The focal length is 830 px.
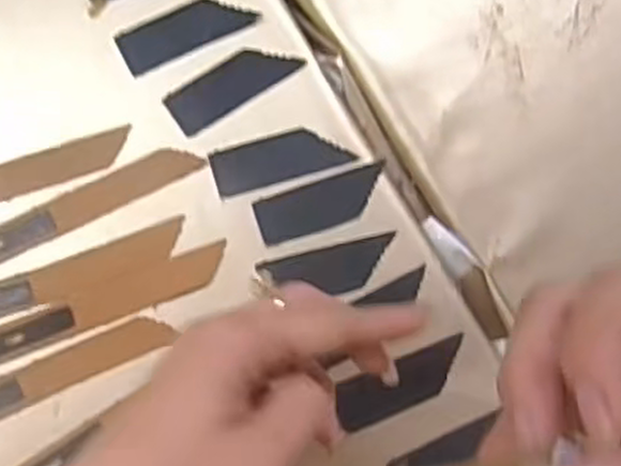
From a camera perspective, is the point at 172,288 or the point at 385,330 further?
the point at 172,288

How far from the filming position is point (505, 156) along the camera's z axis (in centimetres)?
40.0

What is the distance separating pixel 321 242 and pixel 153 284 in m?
0.080

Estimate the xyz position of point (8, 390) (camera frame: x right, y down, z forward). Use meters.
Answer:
(-0.134, 0.070, 0.364)

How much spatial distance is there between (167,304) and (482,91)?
0.595ft

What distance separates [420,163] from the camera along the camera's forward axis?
1.304 ft

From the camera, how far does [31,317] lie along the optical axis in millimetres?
368

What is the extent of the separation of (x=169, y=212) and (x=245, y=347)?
0.408ft

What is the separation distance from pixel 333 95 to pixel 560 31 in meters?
0.117

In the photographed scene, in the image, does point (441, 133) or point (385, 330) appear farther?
point (441, 133)

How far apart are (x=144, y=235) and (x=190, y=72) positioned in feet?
0.263

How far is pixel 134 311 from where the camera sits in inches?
14.69

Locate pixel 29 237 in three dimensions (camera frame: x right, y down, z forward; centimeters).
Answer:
(-12.8, 0.2, 37.4)

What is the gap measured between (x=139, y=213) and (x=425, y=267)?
0.135 metres

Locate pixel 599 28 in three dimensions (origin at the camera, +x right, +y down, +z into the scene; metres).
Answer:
(0.142, -0.101, 0.412)

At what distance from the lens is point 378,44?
1.312 feet

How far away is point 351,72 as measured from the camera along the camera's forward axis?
0.399 m

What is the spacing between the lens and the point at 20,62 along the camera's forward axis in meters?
0.384

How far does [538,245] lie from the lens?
39.6cm

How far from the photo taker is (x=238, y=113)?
391mm
